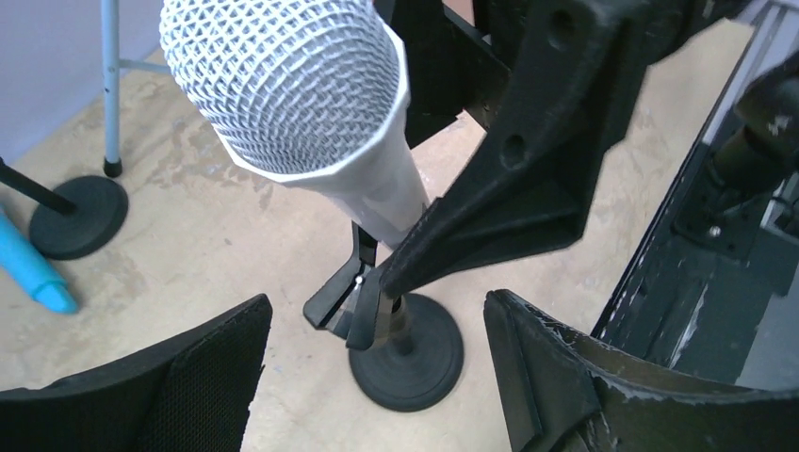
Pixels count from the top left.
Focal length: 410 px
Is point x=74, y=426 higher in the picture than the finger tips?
no
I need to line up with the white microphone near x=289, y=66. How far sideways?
left by 0.6 in
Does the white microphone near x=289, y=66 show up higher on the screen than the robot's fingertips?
yes
